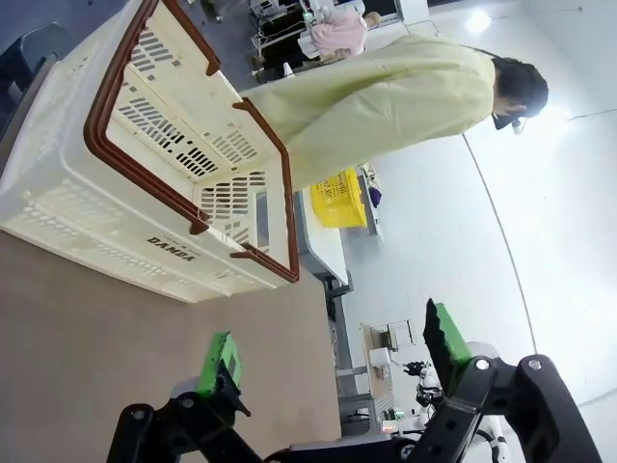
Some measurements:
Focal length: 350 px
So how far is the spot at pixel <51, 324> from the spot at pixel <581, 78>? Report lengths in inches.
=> Approximately 264.8 in.
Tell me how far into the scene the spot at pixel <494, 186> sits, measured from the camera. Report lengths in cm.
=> Depth: 464.3 cm.
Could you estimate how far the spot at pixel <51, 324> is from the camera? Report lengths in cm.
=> Roughly 30.7 cm from the viewpoint.
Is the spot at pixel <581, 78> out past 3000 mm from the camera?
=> Yes.
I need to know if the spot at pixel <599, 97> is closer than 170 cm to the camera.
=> No.
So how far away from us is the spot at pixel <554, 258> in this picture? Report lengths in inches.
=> I'd say 157.3 in.
